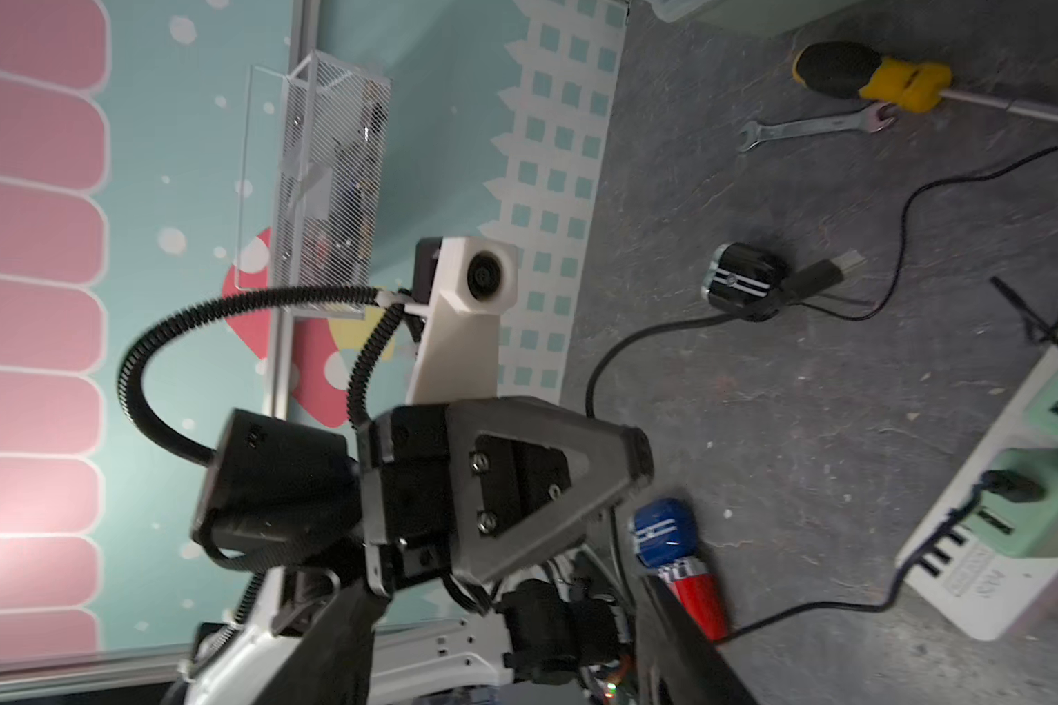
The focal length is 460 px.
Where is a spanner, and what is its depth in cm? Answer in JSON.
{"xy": [874, 116], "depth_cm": 32.9}
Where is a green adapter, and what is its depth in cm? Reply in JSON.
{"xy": [1040, 527], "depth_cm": 18.8}
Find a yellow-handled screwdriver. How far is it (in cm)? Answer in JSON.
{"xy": [837, 67], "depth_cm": 33.3}
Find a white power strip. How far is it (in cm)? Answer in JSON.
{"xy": [989, 590], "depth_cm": 23.3}
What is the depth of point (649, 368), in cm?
54.1
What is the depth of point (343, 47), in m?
0.615
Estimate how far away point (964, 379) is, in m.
0.273
